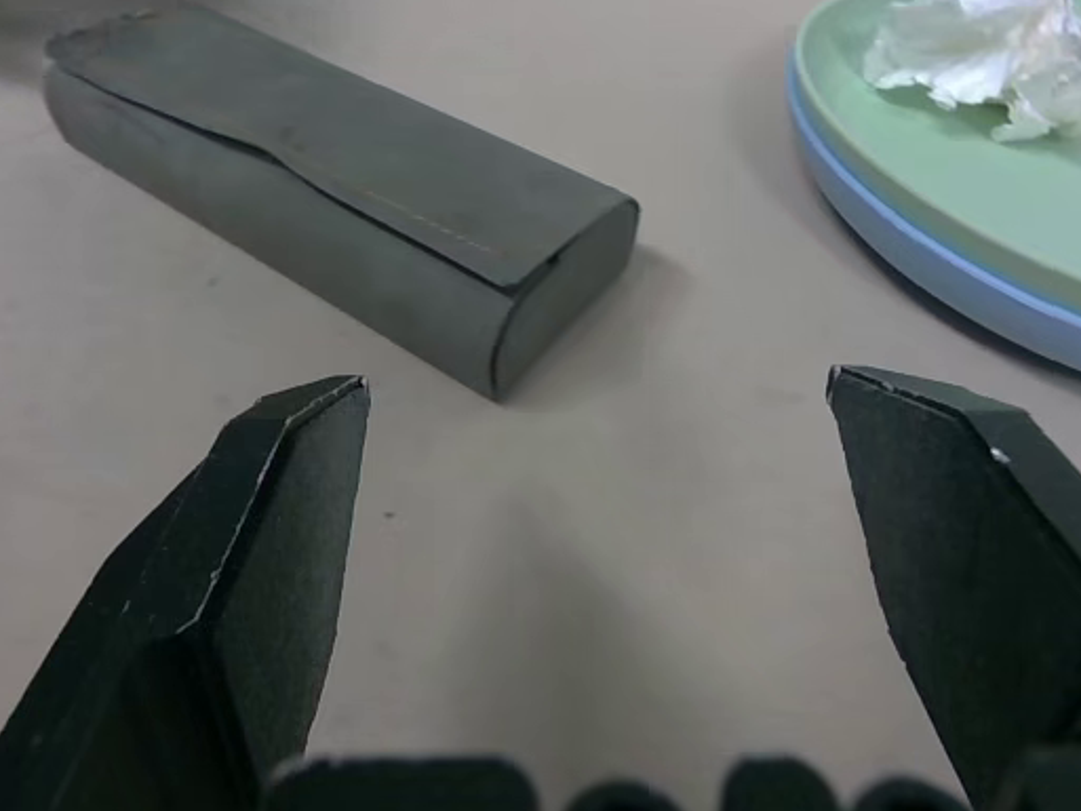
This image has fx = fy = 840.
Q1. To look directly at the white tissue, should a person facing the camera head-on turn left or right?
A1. left

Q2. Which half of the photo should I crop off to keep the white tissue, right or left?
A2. left

